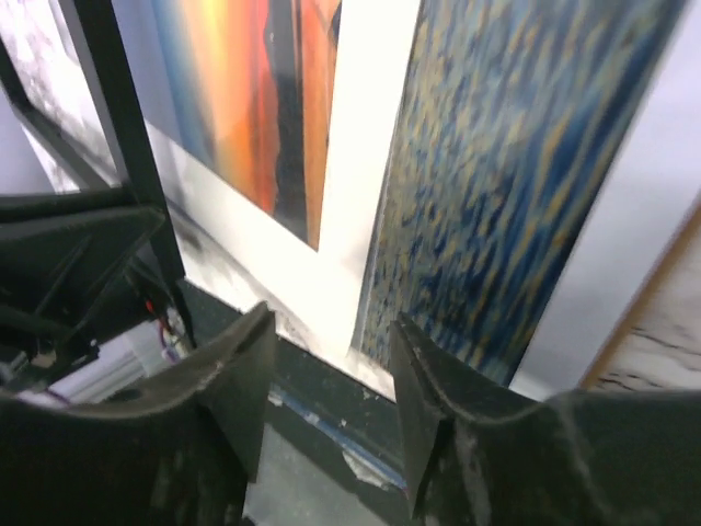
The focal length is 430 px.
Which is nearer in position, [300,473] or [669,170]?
[669,170]

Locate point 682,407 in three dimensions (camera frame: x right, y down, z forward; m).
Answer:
(0.027, 0.012, 0.035)

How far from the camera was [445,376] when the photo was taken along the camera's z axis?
0.295 ft

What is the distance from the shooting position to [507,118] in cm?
10.1

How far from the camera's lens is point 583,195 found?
0.097m

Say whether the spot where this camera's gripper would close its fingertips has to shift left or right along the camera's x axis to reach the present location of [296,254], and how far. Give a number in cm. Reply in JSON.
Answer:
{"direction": "left", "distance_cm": 2.1}

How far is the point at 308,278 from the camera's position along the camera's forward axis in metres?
0.201

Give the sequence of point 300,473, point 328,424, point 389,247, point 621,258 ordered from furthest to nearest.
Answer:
point 300,473 → point 328,424 → point 389,247 → point 621,258

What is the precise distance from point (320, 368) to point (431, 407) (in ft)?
0.560

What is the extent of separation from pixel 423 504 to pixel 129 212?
211mm

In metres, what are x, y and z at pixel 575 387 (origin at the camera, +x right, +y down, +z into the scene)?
(0.065, 0.035, 0.124)

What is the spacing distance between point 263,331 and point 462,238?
0.217 feet

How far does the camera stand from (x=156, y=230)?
9.77 inches

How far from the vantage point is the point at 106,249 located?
0.232 m

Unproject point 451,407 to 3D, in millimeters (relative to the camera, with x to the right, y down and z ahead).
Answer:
(16, 24, 72)

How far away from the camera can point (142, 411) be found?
0.066 metres

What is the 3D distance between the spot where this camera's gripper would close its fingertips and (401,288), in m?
0.027

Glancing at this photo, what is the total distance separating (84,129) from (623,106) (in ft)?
1.268

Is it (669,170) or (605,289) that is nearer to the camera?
(669,170)

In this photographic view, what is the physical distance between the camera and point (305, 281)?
0.671 ft

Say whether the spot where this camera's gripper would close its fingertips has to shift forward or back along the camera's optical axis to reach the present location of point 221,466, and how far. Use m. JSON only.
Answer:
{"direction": "back", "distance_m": 0.061}

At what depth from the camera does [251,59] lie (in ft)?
0.510

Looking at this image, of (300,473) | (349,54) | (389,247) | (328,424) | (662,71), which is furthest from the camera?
(300,473)

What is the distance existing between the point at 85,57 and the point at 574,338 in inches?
8.94

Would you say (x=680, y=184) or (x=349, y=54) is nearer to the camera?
(x=680, y=184)

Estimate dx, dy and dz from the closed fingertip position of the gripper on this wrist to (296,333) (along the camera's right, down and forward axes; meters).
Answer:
(-0.027, 0.019, 0.095)

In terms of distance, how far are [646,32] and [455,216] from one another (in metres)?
0.061
